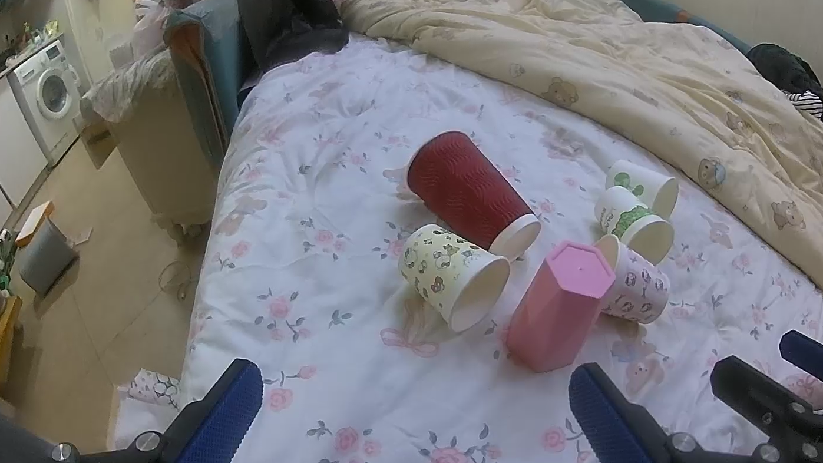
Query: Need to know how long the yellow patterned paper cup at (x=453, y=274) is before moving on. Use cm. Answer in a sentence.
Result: I'd guess 8.8 centimeters.
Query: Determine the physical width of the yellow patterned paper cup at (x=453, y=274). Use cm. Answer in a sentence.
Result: I'd put it at 5.7 centimeters.
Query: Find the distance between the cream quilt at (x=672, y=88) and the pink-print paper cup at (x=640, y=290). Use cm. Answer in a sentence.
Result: It's about 59.7 centimeters.
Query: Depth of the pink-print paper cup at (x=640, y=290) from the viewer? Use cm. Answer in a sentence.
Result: The camera is 26.3 centimeters from the pink-print paper cup at (x=640, y=290).
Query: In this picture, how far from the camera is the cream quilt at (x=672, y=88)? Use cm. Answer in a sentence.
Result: I'd estimate 55.4 centimeters.
